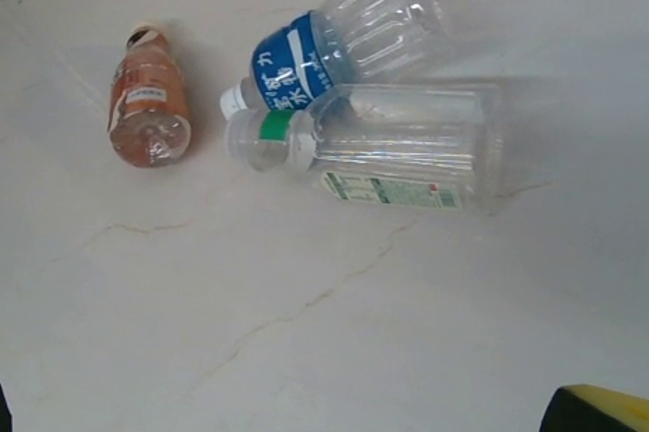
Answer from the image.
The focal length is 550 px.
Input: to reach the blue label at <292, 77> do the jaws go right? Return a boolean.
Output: true
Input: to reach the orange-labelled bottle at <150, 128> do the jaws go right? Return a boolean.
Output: false
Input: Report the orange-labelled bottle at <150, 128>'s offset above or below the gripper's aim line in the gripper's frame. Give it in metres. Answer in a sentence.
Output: The up/down offset of the orange-labelled bottle at <150, 128> from the tool axis, in the gripper's own frame, is 0.047 metres down.
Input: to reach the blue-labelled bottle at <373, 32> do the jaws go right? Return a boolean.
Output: true
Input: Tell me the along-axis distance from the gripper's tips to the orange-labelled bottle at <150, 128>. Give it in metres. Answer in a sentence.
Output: The remaining forward travel before the fingers are even with the orange-labelled bottle at <150, 128> is 0.297 metres.
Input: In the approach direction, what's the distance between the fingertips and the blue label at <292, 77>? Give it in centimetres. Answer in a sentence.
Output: The fingertips would draw level with the blue label at <292, 77> after a forward move of 27.6 centimetres.
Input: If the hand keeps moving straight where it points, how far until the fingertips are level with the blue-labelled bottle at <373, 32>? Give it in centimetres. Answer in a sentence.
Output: Along the tool axis, the blue-labelled bottle at <373, 32> sits beyond the tool tip by 26.9 centimetres.
